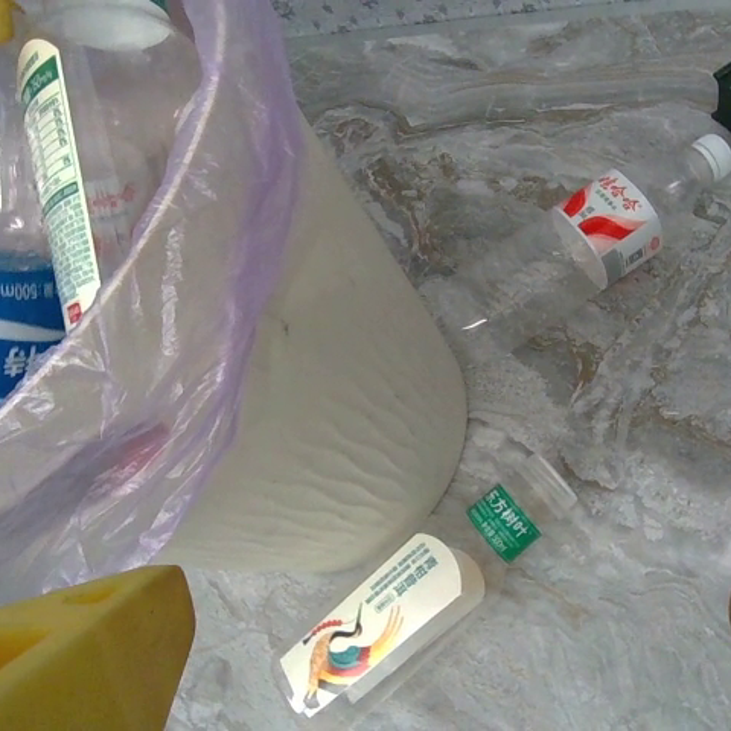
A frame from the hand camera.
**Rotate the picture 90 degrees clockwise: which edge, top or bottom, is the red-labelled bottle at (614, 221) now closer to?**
bottom

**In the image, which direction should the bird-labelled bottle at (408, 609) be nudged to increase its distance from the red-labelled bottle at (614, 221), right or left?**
left

